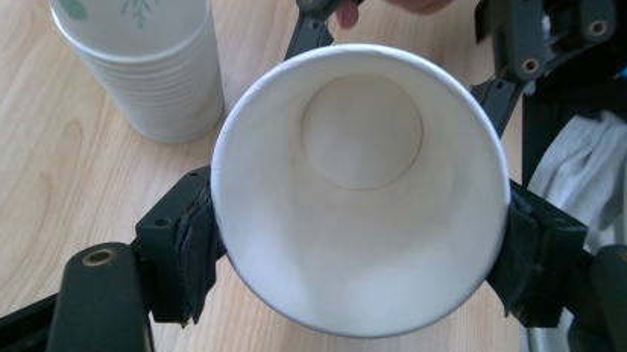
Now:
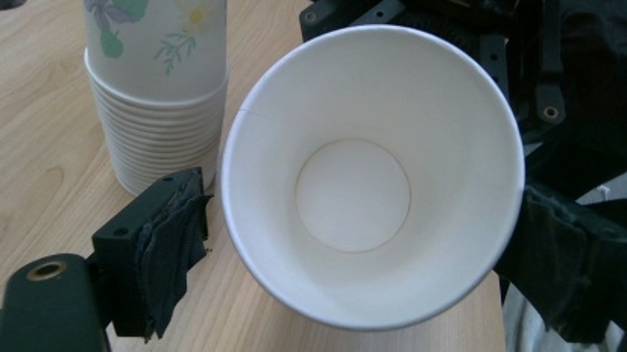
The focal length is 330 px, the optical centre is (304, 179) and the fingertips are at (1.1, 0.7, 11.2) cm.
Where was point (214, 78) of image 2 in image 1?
[194, 14]
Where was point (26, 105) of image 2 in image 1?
[22, 59]
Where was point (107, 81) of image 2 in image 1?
[85, 43]
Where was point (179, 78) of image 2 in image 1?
[156, 28]
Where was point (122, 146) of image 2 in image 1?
[124, 101]
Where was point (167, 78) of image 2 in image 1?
[143, 31]
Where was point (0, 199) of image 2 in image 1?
[35, 160]
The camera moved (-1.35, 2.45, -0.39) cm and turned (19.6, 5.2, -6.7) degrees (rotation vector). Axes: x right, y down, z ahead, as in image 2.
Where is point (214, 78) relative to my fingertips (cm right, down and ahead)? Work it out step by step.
Same point in image 1: (194, 14)
Lens distortion: small
Without the rotation = (194, 14) rotated by (-19.6, -5.2, 6.7) degrees = (186, 124)
Parallax in y = 124 - 78 = 46 px
Pixels from centre = 124 - 179 = -55 px
Depth = (focal length × move down - pixels from centre × move ahead) / parallax = (330 × 2.45 - (-55) × (-0.39)) / 46 = (808.5 - 21.45) / 46 = 787.05 / 46 = 17.1 cm
Right of the camera = (x - centre x) × depth / focal length = (214 - 304) × 17.1 / 330 = -4.7 cm
Down from the camera = (y - centre y) × depth / focal length = (78 - 179) × 17.1 / 330 = -5.2 cm
Offset = (right, down, depth) - fingertips = (-4.7, -5.2, 17.1) - (1.1, 0.7, 11.2) = (-5.8, -5.9, 5.9) cm
Would closing now pinch that exact spot? no
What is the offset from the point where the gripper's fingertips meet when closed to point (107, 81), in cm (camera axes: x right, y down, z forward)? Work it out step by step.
Same point in image 1: (85, 43)
Lens distortion: small
Without the rotation = (85, 43) rotated by (-19.6, -5.2, 6.7) degrees = (73, 133)
Parallax in y = 133 - 81 = 52 px
Pixels from centre = 133 - 179 = -46 px
Depth = (focal length × move down - pixels from centre × move ahead) / parallax = (330 × 2.45 - (-46) × (-0.39)) / 52 = (808.5 - 17.94) / 52 = 790.56 / 52 = 15.2 cm
Right of the camera ≈ -9.2 cm
Down from the camera ≈ -4.6 cm
Offset = (right, down, depth) - fingertips = (-9.2, -4.6, 15.2) - (1.1, 0.7, 11.2) = (-10.3, -5.3, 4.0) cm
Would closing now pinch that exact spot? no
